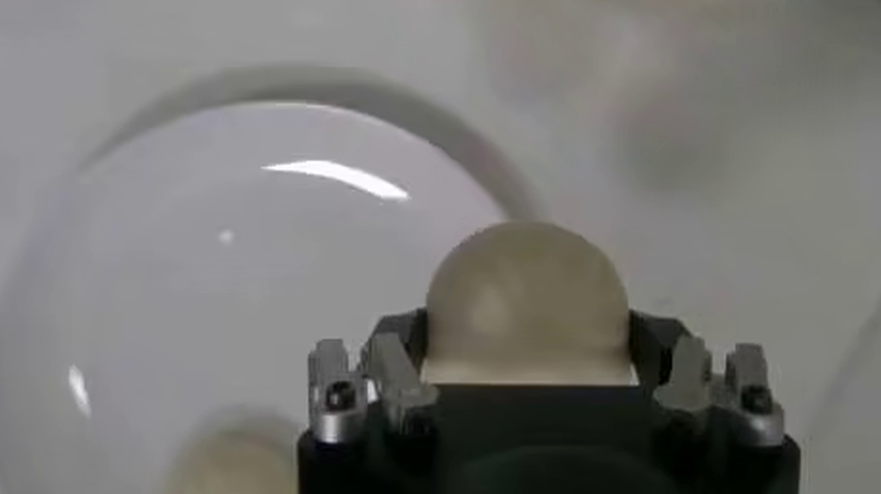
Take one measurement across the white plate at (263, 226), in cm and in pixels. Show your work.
Physical span ≈ 29.6 cm
Edge pixels: (1, 490), (373, 119)
Apparent span = sqrt((373 - 1)^2 + (490 - 119)^2) = 525 px
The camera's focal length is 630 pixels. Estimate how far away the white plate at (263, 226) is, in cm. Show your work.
Distance from the camera = focal length * physical span / apparent span = 630 * 29.6 / 525 = 35.5 cm
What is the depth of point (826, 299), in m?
0.459
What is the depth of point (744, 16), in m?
0.433
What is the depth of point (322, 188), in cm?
38.0
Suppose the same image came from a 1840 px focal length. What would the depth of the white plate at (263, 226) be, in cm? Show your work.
Distance from the camera = focal length * physical span / apparent span = 1840 * 29.6 / 525 = 103.7 cm
